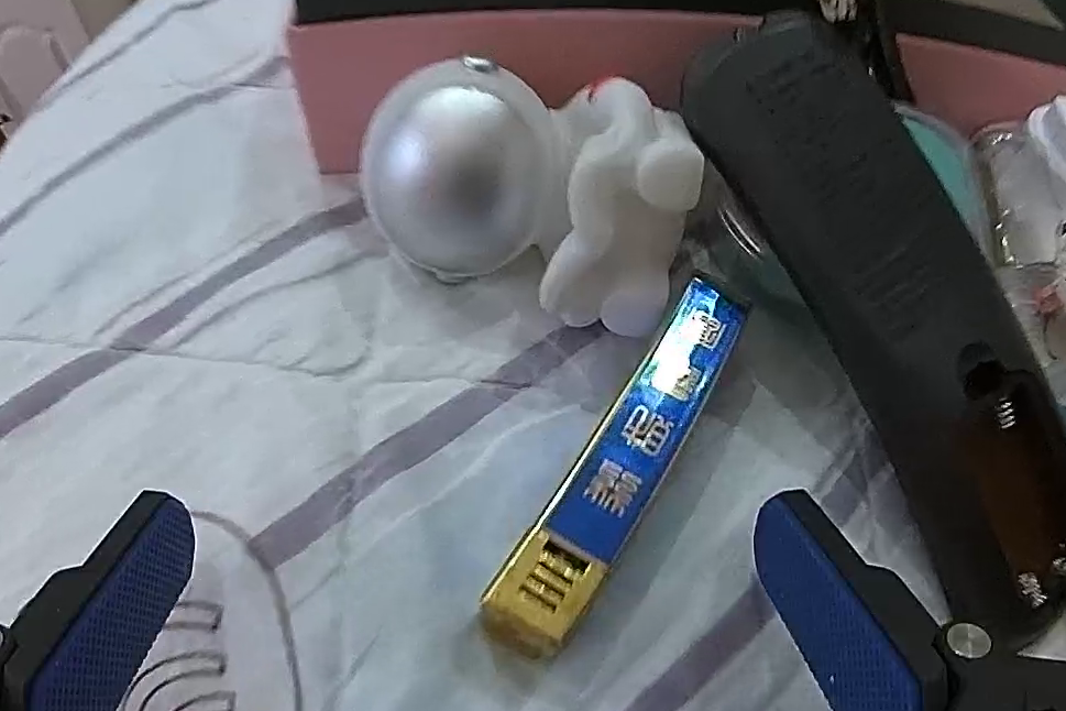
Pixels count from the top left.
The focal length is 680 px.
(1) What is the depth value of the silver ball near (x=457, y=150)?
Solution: The depth is 5.1 inches.
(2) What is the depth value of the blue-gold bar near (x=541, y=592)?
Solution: The depth is 3.9 inches.
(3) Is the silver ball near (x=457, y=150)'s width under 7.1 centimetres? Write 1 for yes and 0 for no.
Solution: 1
